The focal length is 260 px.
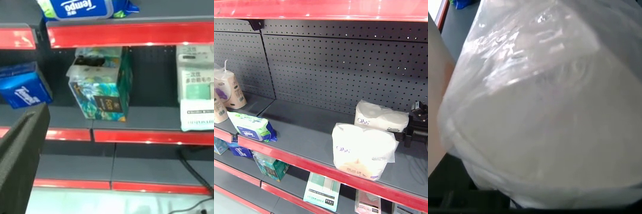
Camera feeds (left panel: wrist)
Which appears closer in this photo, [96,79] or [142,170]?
[96,79]

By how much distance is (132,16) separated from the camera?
477mm

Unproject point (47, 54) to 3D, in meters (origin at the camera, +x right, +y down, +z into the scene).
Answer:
(-0.203, -0.182, 0.935)

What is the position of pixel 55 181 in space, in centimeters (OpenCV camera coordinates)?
(-21.0, 30.7, 107.1)

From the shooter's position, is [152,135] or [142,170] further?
[142,170]

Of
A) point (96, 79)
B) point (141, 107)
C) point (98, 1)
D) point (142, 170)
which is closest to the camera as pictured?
point (98, 1)

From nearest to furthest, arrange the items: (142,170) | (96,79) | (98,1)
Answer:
1. (98,1)
2. (96,79)
3. (142,170)

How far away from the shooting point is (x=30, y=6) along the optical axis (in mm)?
531

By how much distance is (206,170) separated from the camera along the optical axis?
1.032 meters

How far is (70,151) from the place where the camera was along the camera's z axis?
1.120m

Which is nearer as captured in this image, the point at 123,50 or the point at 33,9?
the point at 33,9

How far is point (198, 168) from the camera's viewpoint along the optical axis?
1.040m

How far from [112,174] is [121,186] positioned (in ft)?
0.234

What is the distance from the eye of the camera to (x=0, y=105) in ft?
2.944

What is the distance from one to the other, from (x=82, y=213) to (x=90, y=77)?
2.472 ft

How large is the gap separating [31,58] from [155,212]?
0.819 m

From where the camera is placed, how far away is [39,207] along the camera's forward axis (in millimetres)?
1207

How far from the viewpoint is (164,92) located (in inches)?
33.44

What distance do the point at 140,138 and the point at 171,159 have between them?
1.169ft

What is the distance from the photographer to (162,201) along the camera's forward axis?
113.5cm

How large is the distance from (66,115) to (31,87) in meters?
0.134

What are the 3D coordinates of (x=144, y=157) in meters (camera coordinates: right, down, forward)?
(0.158, 0.215, 1.079)

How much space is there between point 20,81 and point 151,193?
2.479 feet
